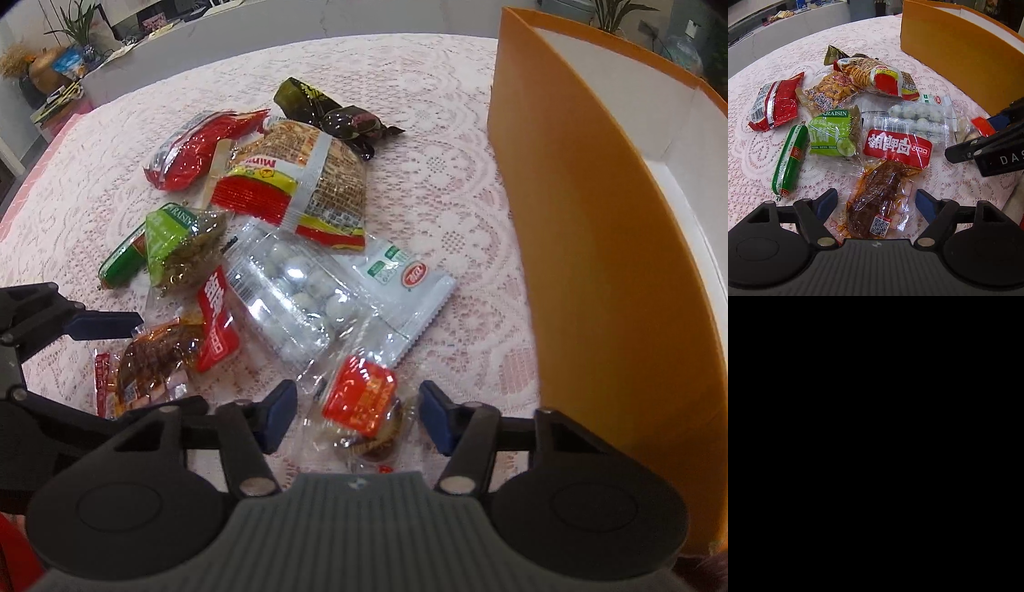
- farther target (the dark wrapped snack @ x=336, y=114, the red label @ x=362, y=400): The dark wrapped snack
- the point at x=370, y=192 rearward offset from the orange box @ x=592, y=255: 122 millimeters
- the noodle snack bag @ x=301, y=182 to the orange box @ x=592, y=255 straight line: 136 millimeters
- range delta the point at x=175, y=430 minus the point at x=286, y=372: -99 millimeters
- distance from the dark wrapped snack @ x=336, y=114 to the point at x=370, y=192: 70 millimeters
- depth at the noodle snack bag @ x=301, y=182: 160 millimeters
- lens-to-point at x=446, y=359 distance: 172 millimeters
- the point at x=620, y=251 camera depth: 87 millimeters
